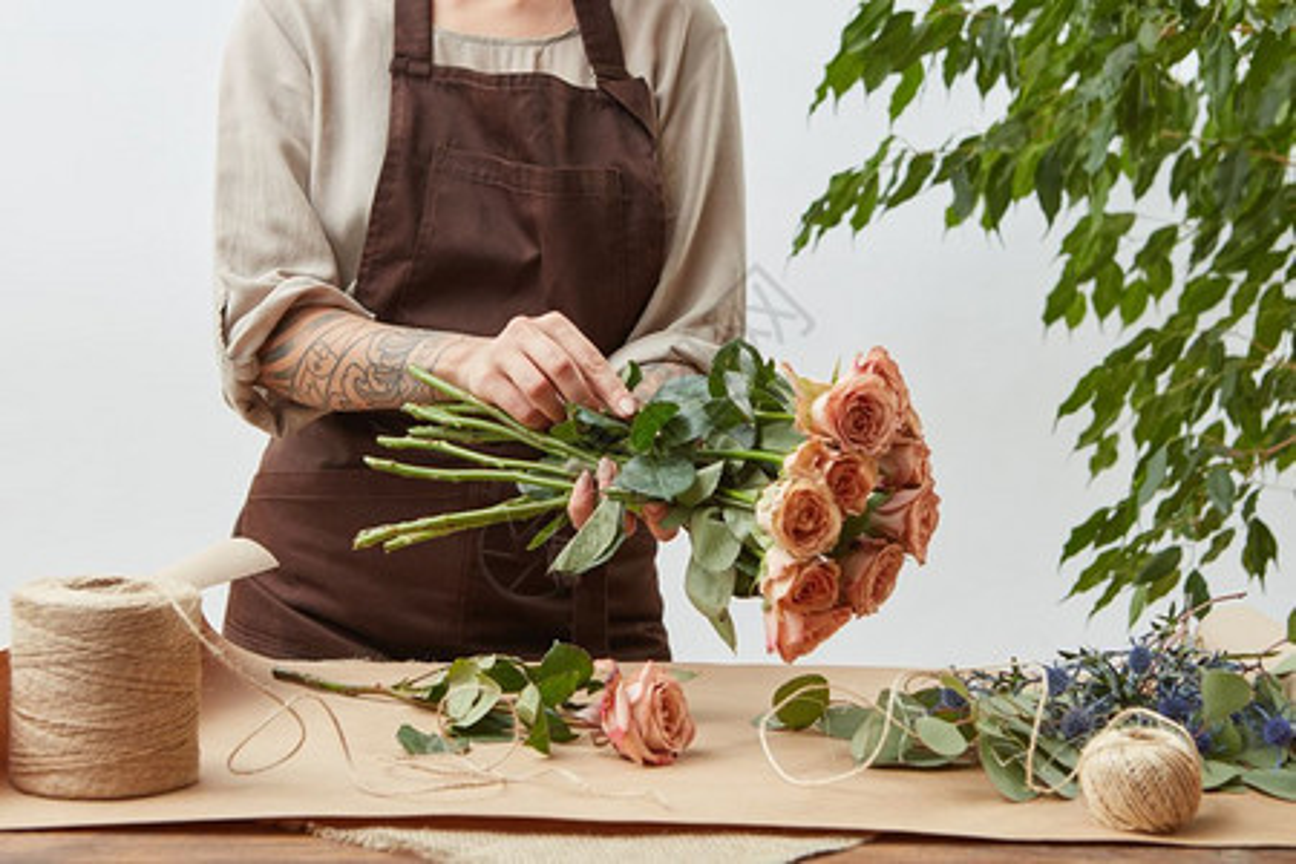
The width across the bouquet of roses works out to 23 centimeters.
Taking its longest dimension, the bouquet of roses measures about 47 centimeters.
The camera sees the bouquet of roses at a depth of 217 centimeters.
